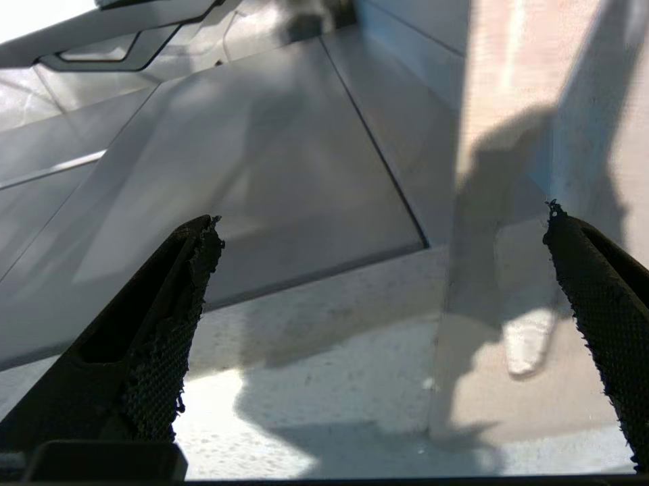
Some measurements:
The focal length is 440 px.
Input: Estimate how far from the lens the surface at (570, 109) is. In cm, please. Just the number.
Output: 12.1
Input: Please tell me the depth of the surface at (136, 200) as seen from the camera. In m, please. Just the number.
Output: 0.392
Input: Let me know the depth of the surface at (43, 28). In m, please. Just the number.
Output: 0.589
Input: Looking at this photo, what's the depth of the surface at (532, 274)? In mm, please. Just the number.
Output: 156
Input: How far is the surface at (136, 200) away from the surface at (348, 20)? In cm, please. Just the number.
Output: 58.0
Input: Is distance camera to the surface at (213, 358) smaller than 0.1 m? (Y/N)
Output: N
